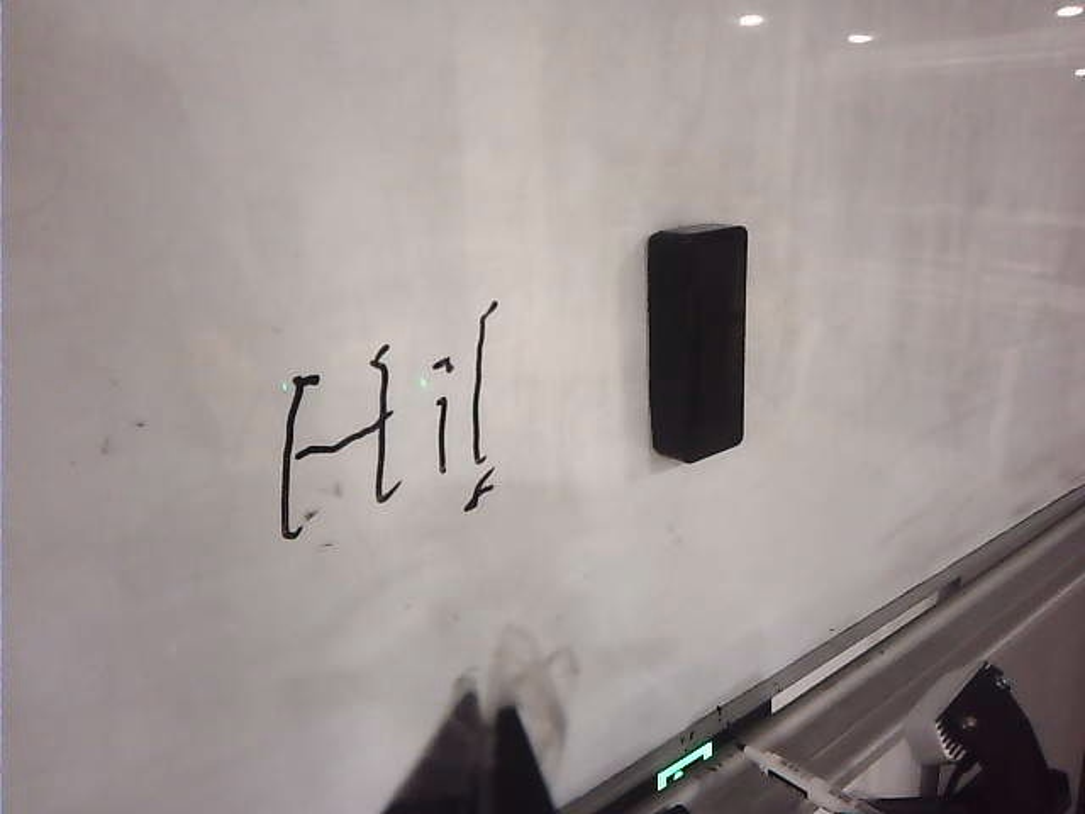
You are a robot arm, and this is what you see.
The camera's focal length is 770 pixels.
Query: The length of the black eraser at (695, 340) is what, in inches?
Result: around 5.0 in
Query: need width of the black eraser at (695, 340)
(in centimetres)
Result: around 5.4 cm
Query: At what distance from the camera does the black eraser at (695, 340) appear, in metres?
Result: around 0.404 m
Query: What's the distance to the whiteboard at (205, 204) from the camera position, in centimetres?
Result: around 26.8 cm
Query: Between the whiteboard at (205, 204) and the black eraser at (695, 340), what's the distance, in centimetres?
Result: around 24.0 cm
